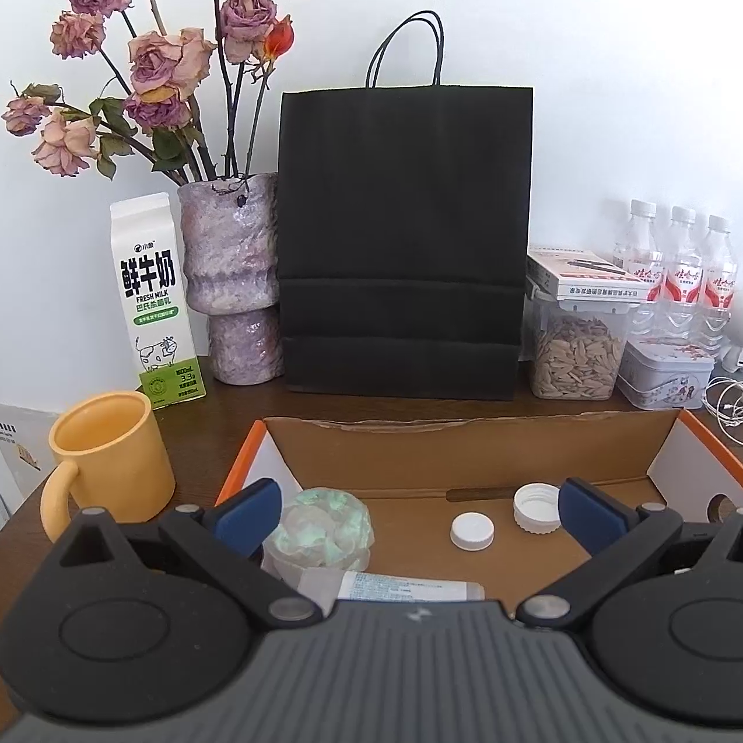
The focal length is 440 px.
Prompt: Would cropping away the left half of this picture keep the yellow mug in view?
Response: no

Prompt: With the camera looking straight north, which compass direction, east or west, leads from the white bottle cap at pixel (x=473, y=531) toward the yellow mug?
Response: west

